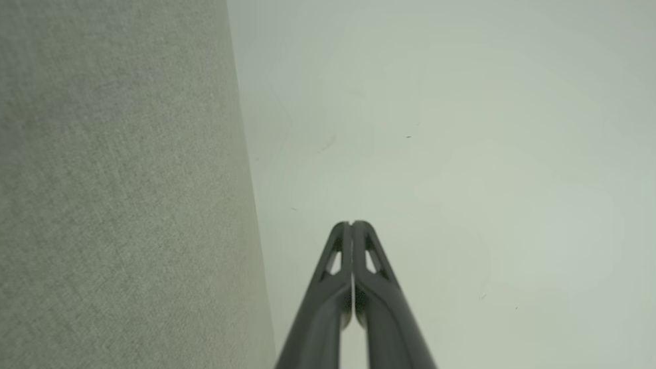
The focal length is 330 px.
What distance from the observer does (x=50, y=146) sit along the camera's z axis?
5.17 inches

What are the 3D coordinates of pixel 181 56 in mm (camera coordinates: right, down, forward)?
(-101, -88, 227)

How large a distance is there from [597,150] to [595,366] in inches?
24.16

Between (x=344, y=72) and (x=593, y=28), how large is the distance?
0.421 m

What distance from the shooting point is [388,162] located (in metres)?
0.639

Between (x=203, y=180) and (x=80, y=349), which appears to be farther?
(x=203, y=180)

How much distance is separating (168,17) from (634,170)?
2.636 ft

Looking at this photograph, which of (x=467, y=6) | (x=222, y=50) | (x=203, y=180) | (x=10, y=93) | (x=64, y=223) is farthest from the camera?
(x=467, y=6)

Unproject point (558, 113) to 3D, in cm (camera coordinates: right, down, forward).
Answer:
(41.7, -12.9, 57.0)

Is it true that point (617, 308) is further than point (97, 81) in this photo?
Yes

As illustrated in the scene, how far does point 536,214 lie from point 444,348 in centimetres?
43.4

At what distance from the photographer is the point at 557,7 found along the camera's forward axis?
1.642 ft

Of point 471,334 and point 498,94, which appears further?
point 471,334

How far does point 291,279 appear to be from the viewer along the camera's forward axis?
2.615 feet

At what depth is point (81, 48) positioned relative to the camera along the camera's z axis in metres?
0.145

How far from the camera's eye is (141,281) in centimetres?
18.2

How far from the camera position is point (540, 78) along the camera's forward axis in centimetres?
54.8

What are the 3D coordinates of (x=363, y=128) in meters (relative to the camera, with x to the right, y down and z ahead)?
(0.065, -0.105, 0.613)

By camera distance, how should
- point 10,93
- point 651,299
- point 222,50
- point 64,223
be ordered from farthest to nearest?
point 651,299 → point 222,50 → point 64,223 → point 10,93

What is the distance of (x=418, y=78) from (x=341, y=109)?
147 mm

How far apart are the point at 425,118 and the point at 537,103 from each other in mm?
201

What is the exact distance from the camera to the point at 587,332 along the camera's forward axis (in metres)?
0.762

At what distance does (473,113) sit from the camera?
0.584 m
